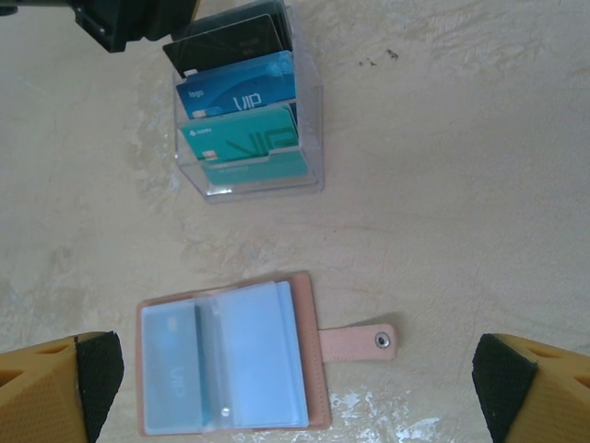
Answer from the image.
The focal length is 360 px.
In the gripper's forward direction, the gap from the tips to the teal card @ (259, 136) measures 0.195 m.
Relative to the jaws, the side-to-side position of the wallet is 0.047 m to the left.
The forward offset of the wallet from the gripper's fingertips along the gripper's axis is 0.125 m.
The blue credit card @ (259, 82) is located 0.211 m from the end effector's fingertips.
